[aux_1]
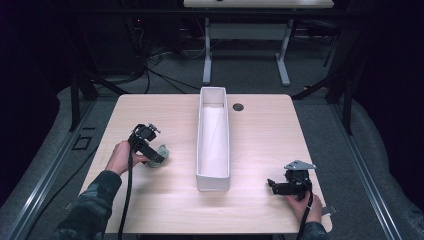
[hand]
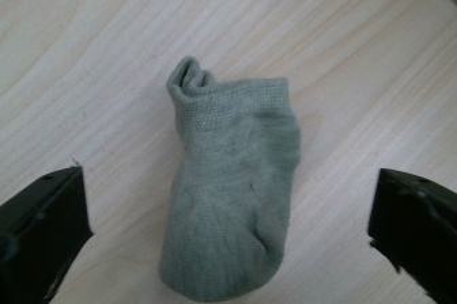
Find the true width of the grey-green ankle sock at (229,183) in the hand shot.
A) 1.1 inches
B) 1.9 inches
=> B) 1.9 inches
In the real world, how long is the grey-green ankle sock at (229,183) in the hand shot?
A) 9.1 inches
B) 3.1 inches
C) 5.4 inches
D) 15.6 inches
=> B) 3.1 inches
